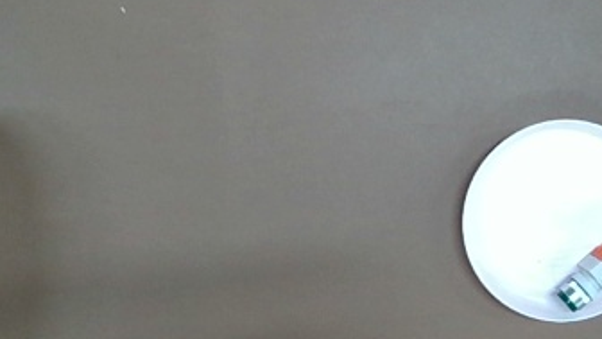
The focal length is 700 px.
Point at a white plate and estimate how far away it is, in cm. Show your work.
Position in the image: (563, 187)
Endpoints: (563, 121), (563, 321)
Apparent size = 321 - 121 = 200 px
Actual size ≈ 18.4 cm
Depth = focal length × actual size / apparent size = 700 × 18.4 / 200 = 64.4 cm
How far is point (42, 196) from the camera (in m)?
0.646
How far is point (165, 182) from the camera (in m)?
0.644
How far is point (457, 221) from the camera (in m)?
0.647
